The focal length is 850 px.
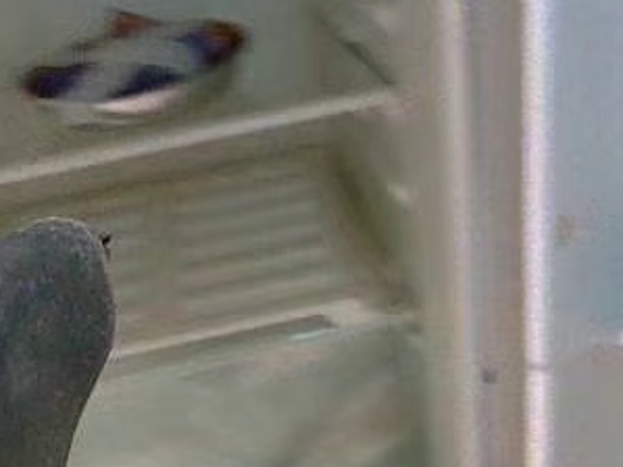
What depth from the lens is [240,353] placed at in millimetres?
638

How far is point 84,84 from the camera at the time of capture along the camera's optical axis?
1.858 feet

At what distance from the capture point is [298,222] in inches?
29.03

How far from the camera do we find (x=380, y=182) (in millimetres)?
670

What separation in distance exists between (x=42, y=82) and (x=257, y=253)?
22.1 cm

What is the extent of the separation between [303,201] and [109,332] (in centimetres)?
66.5

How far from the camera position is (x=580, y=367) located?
0.403 m

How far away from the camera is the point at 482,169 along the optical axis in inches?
18.09

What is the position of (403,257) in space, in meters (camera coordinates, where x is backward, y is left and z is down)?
(-0.646, -0.069, 0.018)

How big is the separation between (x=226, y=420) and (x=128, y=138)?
0.252m

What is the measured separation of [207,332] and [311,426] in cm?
13.8

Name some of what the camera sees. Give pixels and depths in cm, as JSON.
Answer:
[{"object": "dark blue-and-white bowl", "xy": [134, 65], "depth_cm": 58.1}]

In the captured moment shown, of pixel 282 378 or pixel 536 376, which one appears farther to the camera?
pixel 282 378

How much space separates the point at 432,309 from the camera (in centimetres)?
60.7

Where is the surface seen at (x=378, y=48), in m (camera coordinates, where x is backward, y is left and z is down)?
(-0.572, -0.045, -0.125)

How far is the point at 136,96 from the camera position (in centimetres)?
54.2

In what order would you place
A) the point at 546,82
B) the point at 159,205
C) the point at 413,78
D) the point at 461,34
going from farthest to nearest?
the point at 159,205 > the point at 413,78 > the point at 461,34 > the point at 546,82

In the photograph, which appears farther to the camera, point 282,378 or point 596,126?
point 282,378
